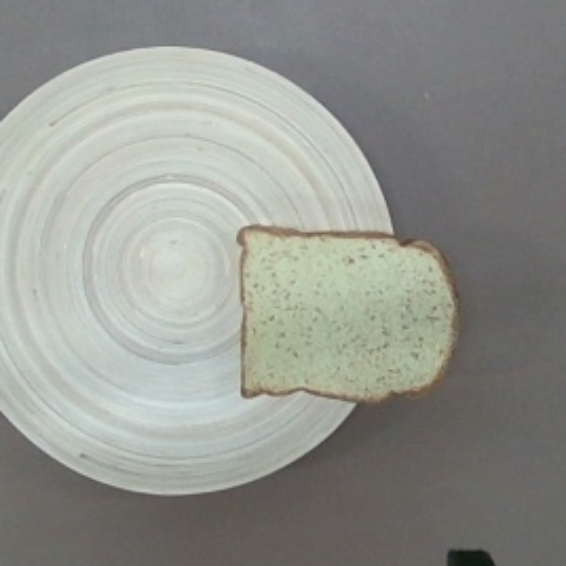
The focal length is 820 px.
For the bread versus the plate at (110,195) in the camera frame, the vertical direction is down.
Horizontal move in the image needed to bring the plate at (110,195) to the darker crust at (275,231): right.
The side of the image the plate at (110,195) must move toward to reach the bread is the right.
